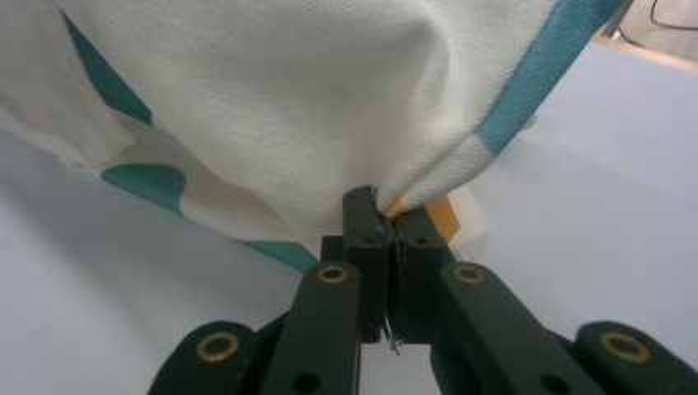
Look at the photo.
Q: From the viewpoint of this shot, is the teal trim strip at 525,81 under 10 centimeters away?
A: yes
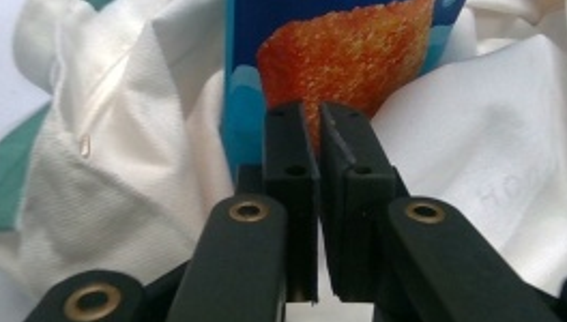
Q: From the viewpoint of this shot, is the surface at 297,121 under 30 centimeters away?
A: yes
